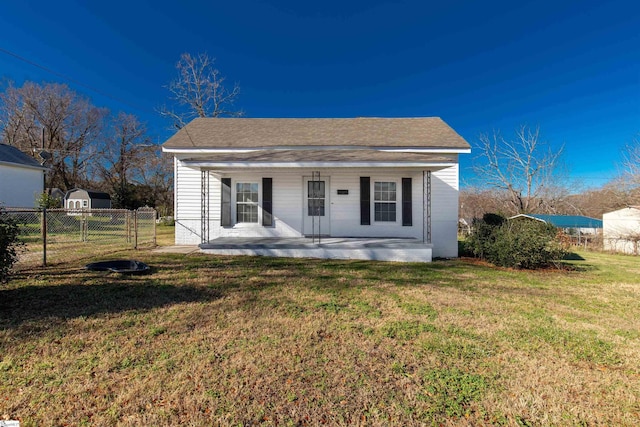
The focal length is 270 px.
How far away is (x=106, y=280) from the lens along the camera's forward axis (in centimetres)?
522

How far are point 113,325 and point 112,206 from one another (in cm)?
3390

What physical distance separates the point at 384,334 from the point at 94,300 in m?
4.37

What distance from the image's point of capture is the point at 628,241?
52.2 ft

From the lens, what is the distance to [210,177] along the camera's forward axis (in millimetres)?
9930

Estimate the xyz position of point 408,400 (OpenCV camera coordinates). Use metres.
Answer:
(0.72, 1.53, 2.24)

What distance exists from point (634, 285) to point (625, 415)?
603cm

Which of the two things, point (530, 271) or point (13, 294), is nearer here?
point (13, 294)

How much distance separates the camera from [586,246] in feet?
54.1

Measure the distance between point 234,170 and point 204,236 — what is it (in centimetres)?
259

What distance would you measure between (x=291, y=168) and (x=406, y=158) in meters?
3.68

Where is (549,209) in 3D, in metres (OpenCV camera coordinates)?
(21.17, -0.37, 25.23)

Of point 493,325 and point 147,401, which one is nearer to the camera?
point 147,401

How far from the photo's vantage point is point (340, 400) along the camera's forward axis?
7.29 ft

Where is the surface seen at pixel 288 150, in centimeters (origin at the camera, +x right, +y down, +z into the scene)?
(-116, -232, 1007)

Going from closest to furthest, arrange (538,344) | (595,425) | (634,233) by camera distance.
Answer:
(595,425), (538,344), (634,233)

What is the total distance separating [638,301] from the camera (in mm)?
4914

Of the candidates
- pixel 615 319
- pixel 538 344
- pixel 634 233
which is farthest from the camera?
pixel 634 233

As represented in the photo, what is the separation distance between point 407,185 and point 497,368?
765cm

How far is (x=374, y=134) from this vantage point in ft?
36.5

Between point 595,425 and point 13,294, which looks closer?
point 595,425

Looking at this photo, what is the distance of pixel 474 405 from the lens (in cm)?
219

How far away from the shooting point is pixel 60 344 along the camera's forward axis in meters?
2.96
